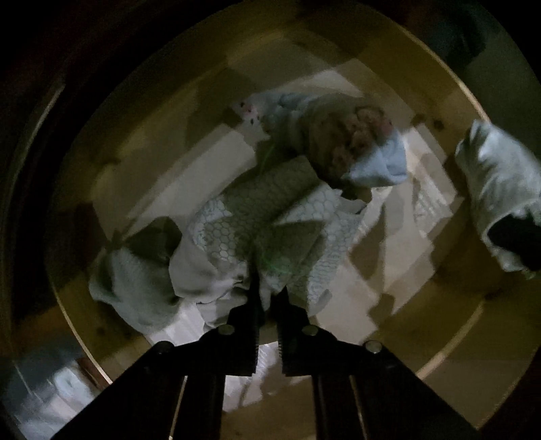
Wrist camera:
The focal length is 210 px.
Would you say the point at (253, 269) is behind the point at (363, 237), depth-wise, from the camera's view? True or false?
false
Estimate the distance between the camera and the point at (395, 333). Use a full sentence.
The image puts the point at (395, 333) at a depth of 134 mm.
Could you estimate how far the point at (302, 180) is from the camera? Tell me briefly.
The point at (302, 180) is at a depth of 103 mm.
Find the depth of the point at (363, 161). Use a full sentence.
Relative to the camera, the point at (363, 161) sits at a depth of 95 mm.
